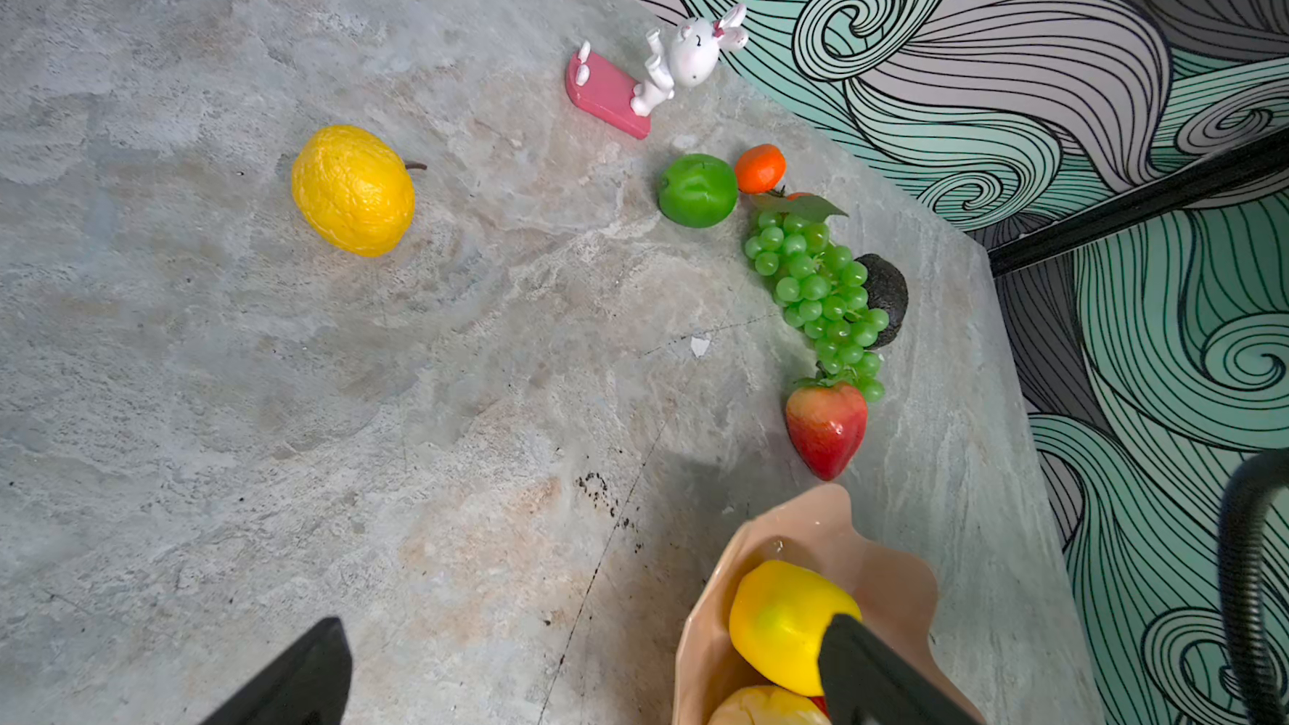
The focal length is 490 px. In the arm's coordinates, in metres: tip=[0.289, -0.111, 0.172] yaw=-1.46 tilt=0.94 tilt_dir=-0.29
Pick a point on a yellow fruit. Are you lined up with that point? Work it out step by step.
Yellow fruit: pixel (350, 182)
Spot straight below the gripper: (410, 595)
Gap right in the image ≈ -0.056 m
Gap up in the image ≈ 0.162 m
Image right, in the arm's axes = (cos(yaw), sin(yaw)) = (cos(-1.46), sin(-1.46)) = (0.111, -0.994)
Image up, in the arm's axes = (-sin(yaw), cos(yaw)) = (0.994, 0.111)
Move = gap right × image right + gap up × image up = -0.056 × (0.111, -0.994) + 0.162 × (0.994, 0.111) = (0.155, 0.074) m
New position = tip + move = (0.289, -0.111) + (0.155, 0.074) = (0.444, -0.037) m
Distance to move = √(0.155² + 0.074²) = 0.172 m
Lined up (within 0.02 m)? 0.172 ≥ 0.02, so no
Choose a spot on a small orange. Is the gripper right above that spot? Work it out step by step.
Small orange: pixel (762, 167)
Spot straight below the gripper: (410, 595)
Gap right in the image ≈ 0.250 m
Gap up in the image ≈ 0.310 m
Image right, in the arm's axes = (cos(yaw), sin(yaw)) = (cos(-1.46), sin(-1.46)) = (0.111, -0.994)
Image up, in the arm's axes = (-sin(yaw), cos(yaw)) = (0.994, 0.111)
Move = gap right × image right + gap up × image up = 0.250 × (0.111, -0.994) + 0.310 × (0.994, 0.111) = (0.336, -0.214) m
New position = tip + move = (0.289, -0.111) + (0.336, -0.214) = (0.625, -0.325) m
Distance to move = √(0.336² + (-0.214)²) = 0.398 m
Lined up (within 0.02 m)? 0.398 ≥ 0.02, so no
